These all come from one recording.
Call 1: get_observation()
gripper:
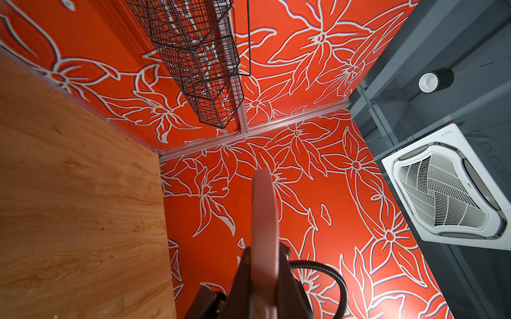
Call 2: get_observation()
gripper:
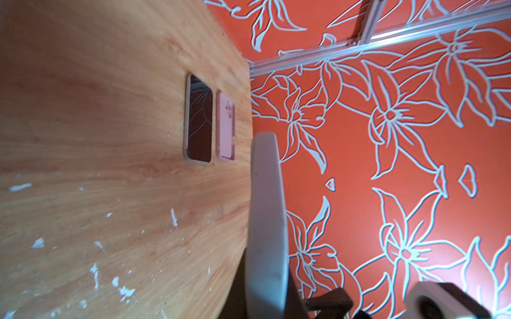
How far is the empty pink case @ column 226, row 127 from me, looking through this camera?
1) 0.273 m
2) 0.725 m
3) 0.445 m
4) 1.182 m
3
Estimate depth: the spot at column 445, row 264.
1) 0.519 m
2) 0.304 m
1
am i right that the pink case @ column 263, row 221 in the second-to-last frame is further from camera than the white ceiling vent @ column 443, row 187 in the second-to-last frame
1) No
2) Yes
1
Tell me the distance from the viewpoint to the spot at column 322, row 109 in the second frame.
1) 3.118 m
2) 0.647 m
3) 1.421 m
2
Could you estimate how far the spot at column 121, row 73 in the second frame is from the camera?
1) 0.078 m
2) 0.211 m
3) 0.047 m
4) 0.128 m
2
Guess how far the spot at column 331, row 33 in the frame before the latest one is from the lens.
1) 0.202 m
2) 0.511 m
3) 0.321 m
2
